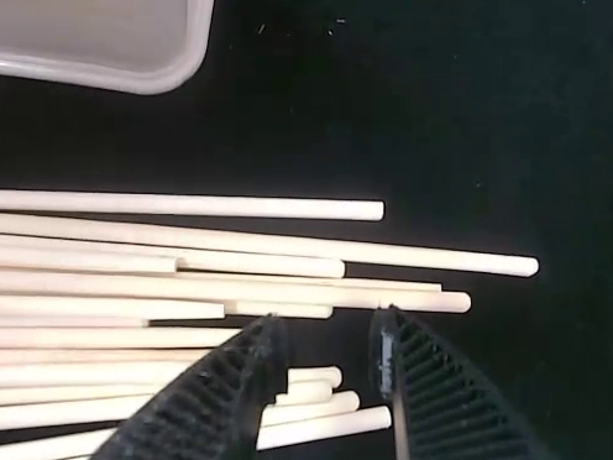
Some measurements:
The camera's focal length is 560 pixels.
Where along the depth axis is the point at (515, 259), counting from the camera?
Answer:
16.5 cm
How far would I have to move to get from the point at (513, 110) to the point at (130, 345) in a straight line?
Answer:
13.6 cm
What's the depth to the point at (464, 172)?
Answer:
17.4 cm
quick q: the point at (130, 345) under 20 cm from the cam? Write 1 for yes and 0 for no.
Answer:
1
